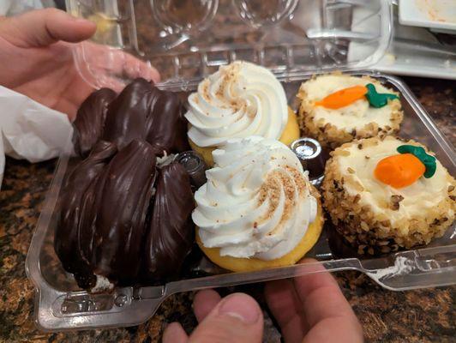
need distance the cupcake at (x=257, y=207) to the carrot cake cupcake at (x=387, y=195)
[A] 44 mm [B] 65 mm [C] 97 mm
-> [B] 65 mm
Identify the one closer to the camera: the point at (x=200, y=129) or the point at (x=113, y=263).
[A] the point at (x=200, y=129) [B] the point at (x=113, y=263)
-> [B] the point at (x=113, y=263)
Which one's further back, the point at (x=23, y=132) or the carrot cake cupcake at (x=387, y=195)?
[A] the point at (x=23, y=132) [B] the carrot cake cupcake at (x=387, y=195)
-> [A] the point at (x=23, y=132)
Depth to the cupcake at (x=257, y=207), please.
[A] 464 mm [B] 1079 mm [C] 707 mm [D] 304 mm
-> [D] 304 mm
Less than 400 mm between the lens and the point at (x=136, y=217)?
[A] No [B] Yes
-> [B] Yes
